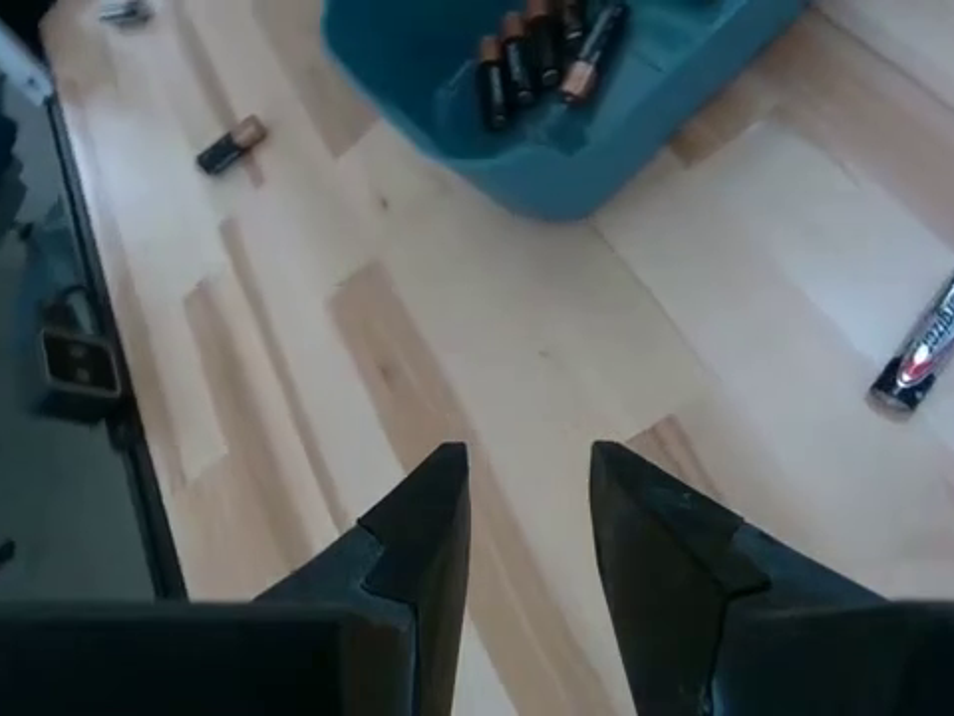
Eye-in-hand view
1. Does the silver battery at 933,339 lie on the left-hand or right-hand side of the gripper?
right
2. What's the along-axis gap between the gripper tips and the silver battery at 933,339 (cm)?
9.7
